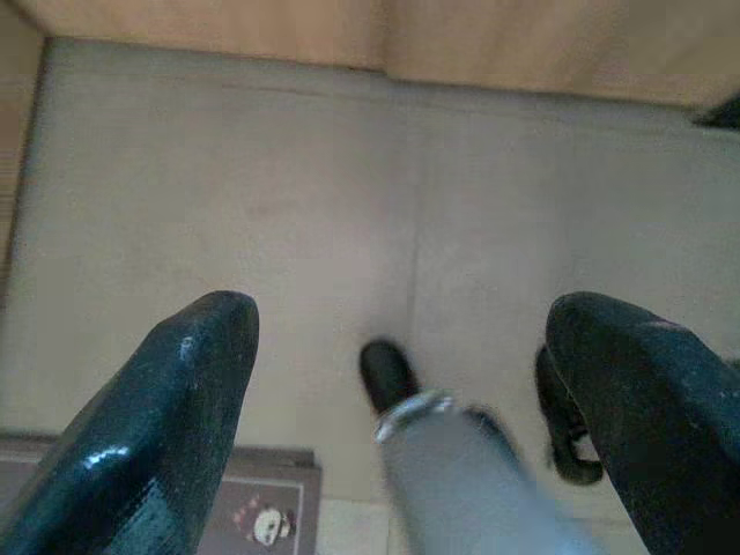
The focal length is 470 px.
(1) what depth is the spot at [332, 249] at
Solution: around 26.4 inches
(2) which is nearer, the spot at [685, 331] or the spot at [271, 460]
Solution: the spot at [685, 331]
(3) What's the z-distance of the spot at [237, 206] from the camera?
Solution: around 26.4 inches
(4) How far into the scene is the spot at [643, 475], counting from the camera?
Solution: around 2.7 inches
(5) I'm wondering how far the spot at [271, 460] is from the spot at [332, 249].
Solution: around 11.9 inches
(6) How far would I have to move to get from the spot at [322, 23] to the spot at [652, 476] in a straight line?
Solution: around 23.8 inches
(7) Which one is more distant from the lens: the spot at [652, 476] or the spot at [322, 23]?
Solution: the spot at [322, 23]
